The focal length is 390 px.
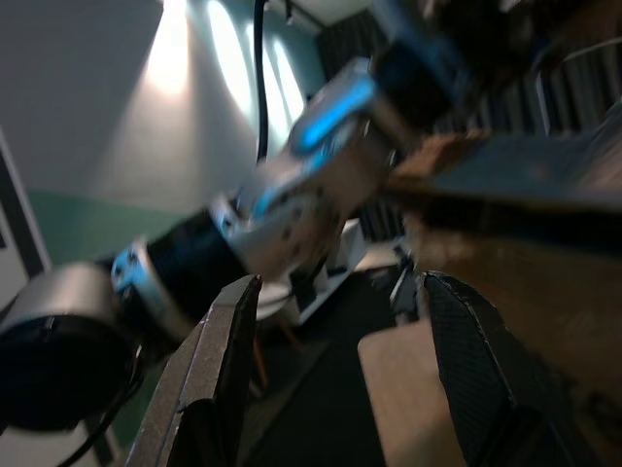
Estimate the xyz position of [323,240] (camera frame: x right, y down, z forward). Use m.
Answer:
(0.007, 0.007, 0.239)

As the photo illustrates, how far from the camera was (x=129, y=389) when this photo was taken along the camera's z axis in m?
0.209

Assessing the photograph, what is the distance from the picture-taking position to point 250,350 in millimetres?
91

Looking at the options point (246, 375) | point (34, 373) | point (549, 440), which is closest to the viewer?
point (549, 440)

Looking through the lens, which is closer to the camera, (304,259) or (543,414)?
(543,414)

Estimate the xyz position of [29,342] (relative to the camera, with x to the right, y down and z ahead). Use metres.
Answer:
(-0.132, 0.053, 0.184)

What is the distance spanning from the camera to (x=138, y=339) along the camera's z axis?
0.216 meters

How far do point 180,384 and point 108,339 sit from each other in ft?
0.504

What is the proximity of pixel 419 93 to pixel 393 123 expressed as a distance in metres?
0.019

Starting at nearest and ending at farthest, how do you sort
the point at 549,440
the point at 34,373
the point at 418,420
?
the point at 549,440, the point at 34,373, the point at 418,420

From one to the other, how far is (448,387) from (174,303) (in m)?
0.166

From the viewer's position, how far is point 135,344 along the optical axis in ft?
0.695

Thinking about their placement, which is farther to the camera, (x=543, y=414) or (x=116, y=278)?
(x=116, y=278)

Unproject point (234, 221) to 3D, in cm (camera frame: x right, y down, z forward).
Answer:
(-4.3, -0.4, 22.1)

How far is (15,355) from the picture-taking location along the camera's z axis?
0.602 feet

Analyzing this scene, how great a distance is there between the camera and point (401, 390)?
372mm

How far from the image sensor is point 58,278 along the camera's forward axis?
0.210m

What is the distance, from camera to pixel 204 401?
0.214 feet

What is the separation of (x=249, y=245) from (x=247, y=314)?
0.428 ft

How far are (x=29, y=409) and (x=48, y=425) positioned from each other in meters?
0.014

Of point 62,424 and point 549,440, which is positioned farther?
point 62,424

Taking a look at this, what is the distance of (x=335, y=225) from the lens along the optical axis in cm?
23.7

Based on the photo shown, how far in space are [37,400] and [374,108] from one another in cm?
22.3
